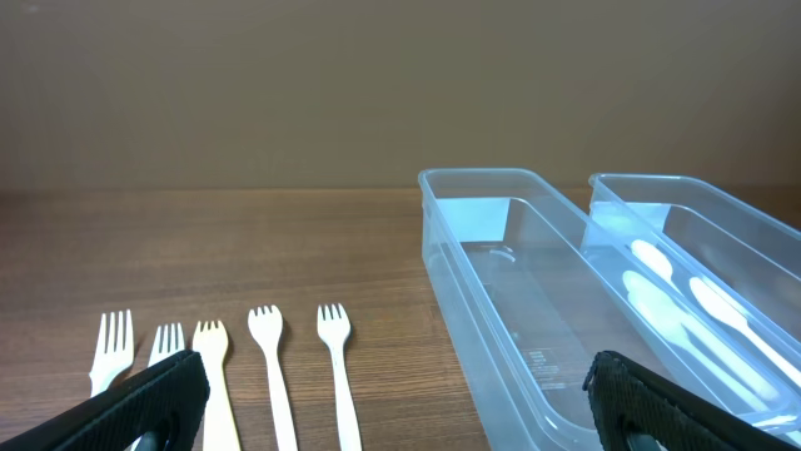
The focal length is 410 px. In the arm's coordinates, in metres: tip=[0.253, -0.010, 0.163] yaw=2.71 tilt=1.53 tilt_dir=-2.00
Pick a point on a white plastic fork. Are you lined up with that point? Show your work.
White plastic fork: at (115, 348)
Where the gripper would land, going straight down: below the image
Error right in the image ≈ -0.224 m
Error up in the image ≈ 0.171 m
Image right, in the arm's axes = (cos(yaw), sin(yaw)) = (cos(2.71), sin(2.71)) = (-0.908, 0.418)
Image up, in the arm's axes = (-sin(yaw), cos(yaw)) = (-0.418, -0.908)
Move = error right × image right + error up × image up = -0.224 × (-0.908, 0.418) + 0.171 × (-0.418, -0.908) = (0.132, -0.249) m
Target = tip + move = (0.253, -0.010) + (0.132, -0.249) = (0.385, -0.259) m
Distance to move = √(0.132² + (-0.249)²) = 0.282 m
Lined up (within 0.02 m)? 0.282 ≥ 0.02, so no
